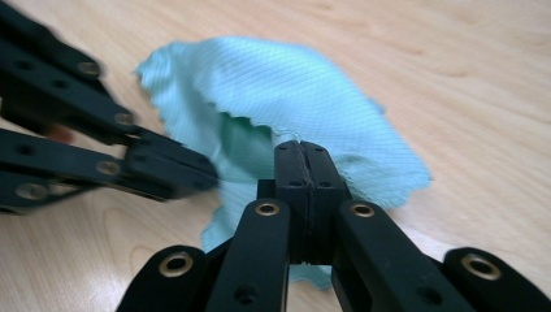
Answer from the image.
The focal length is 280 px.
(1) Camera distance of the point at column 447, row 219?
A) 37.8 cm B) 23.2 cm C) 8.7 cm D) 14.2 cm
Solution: D) 14.2 cm
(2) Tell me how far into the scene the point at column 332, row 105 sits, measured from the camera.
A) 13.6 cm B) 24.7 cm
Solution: A) 13.6 cm
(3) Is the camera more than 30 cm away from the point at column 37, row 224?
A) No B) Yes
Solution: A) No
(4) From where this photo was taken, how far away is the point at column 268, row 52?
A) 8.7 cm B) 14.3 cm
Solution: B) 14.3 cm
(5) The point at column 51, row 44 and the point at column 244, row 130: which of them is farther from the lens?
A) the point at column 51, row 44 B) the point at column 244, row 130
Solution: B) the point at column 244, row 130
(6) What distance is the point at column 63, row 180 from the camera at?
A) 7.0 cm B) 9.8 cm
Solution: B) 9.8 cm
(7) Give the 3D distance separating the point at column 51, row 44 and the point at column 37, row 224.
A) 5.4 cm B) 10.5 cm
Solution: B) 10.5 cm
